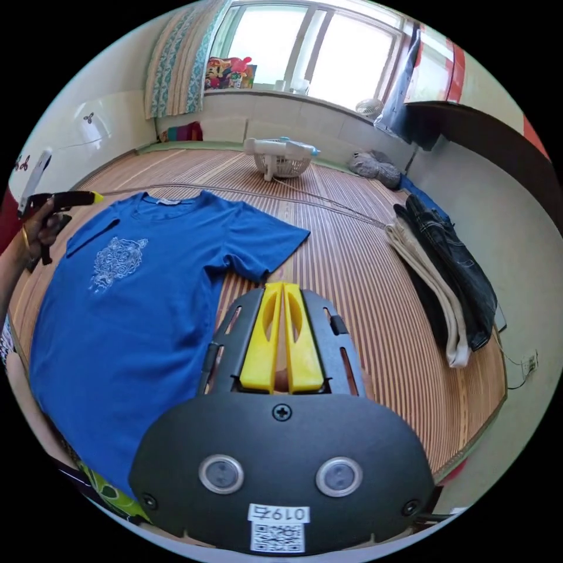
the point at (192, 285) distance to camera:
30.0cm.
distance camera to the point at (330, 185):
86.1cm.
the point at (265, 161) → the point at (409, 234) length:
73.3cm.
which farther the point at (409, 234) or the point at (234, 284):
The point at (409, 234).
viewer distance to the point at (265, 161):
68.7cm.
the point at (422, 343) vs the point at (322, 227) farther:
The point at (322, 227).
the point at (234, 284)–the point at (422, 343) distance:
48.0cm.
